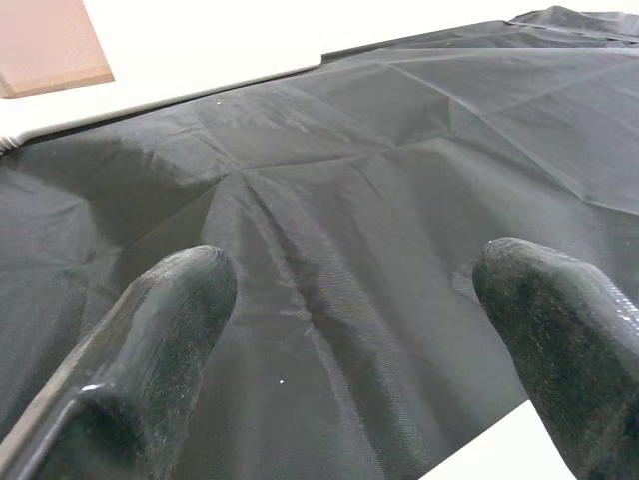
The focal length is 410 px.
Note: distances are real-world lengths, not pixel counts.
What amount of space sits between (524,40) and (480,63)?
0.346 ft

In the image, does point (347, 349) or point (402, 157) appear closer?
point (347, 349)

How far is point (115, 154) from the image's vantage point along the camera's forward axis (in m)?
0.314

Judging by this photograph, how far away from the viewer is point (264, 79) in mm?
433

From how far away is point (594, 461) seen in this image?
2.55 inches

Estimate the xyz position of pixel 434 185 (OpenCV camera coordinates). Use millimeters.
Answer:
(77, -37, 287)

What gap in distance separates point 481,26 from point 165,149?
19.21 inches

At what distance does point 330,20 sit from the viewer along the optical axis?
1.593 ft

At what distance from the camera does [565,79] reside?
1.319 feet

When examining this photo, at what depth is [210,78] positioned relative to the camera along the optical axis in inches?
16.84

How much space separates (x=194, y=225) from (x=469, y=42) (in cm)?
42.3

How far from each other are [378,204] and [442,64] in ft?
0.815

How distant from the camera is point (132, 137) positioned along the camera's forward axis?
0.329m

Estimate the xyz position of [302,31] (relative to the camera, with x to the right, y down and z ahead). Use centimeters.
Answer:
(-2.7, -24.3, 47.6)

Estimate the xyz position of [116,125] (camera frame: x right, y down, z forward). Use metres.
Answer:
(-0.181, -0.098, 0.351)

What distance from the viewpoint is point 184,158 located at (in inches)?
11.76

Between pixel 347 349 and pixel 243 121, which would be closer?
pixel 347 349

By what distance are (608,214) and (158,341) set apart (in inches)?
11.49

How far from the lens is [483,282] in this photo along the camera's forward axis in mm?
97

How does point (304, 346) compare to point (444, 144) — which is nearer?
point (304, 346)

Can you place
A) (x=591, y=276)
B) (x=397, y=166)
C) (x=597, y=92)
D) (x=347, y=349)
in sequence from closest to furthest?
(x=591, y=276)
(x=347, y=349)
(x=397, y=166)
(x=597, y=92)

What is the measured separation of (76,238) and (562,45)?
536 mm

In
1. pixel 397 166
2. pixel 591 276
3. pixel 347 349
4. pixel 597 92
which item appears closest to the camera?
pixel 591 276
